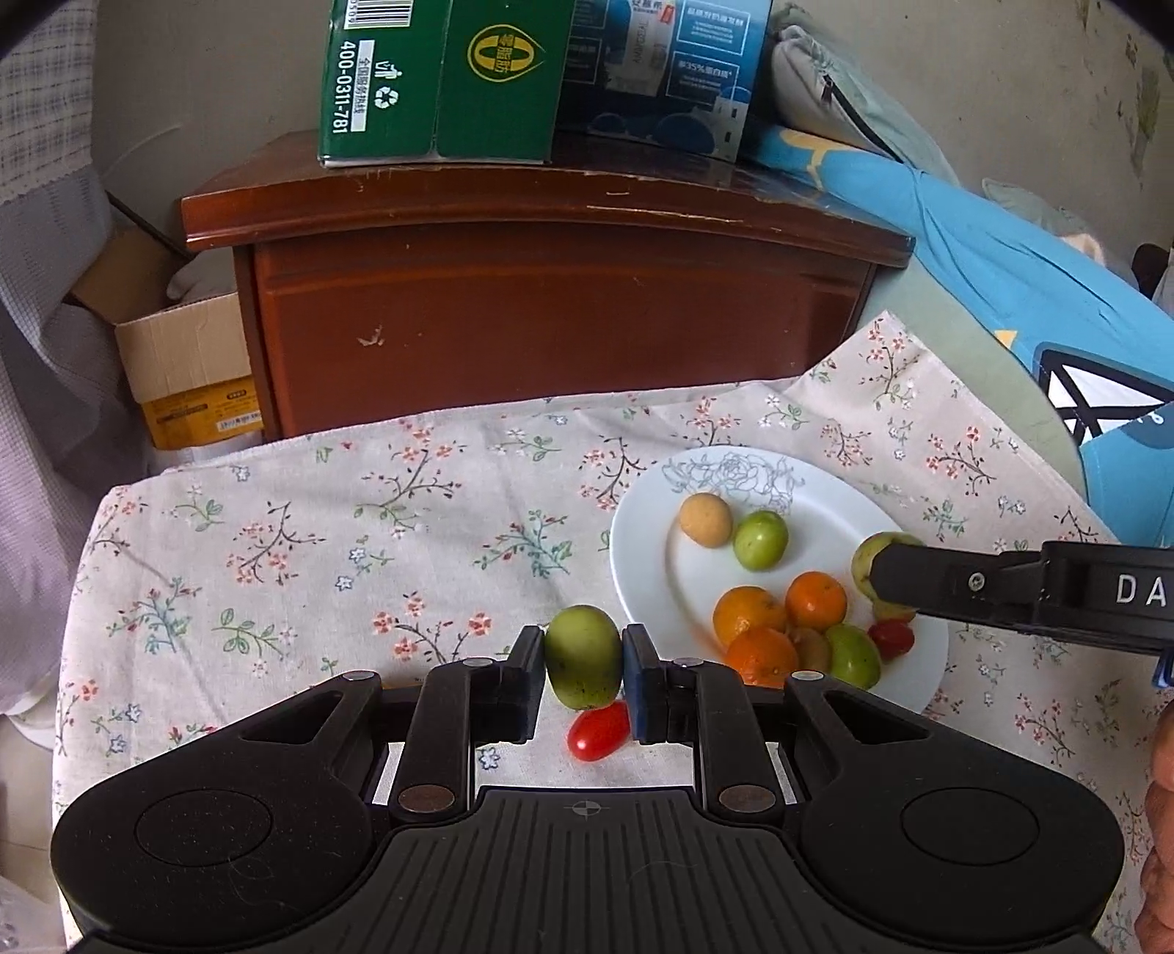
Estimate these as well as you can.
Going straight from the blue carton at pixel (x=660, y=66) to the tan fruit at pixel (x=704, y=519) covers 43.9 centimetres.
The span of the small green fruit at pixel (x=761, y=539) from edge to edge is 3.1 centimetres.
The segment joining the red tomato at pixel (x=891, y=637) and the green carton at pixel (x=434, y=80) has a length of 35.4 centimetres.
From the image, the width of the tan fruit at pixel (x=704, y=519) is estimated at 3.0 centimetres.
